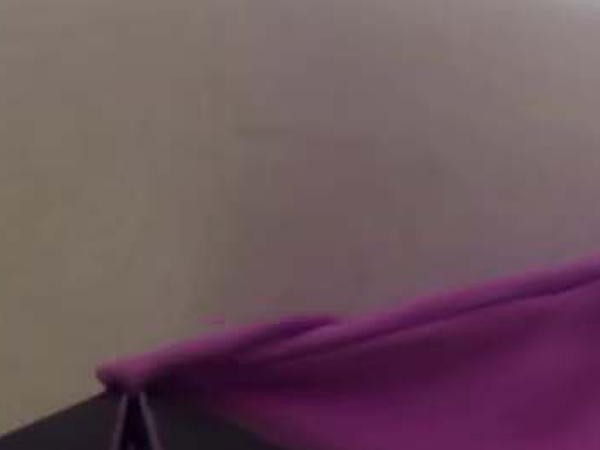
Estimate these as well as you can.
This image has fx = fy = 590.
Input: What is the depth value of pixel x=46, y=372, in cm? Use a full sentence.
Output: The distance between the lens and pixel x=46, y=372 is 15.1 centimeters.
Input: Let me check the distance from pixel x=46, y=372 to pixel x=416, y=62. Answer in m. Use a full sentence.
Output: The real-world distance between pixel x=46, y=372 and pixel x=416, y=62 is approximately 0.199 meters.
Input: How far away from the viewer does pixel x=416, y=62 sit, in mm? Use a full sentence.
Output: Looking through the camera, pixel x=416, y=62 is about 255 millimeters away.
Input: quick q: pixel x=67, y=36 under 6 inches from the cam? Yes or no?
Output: No.
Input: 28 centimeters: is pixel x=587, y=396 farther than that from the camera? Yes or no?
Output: No.
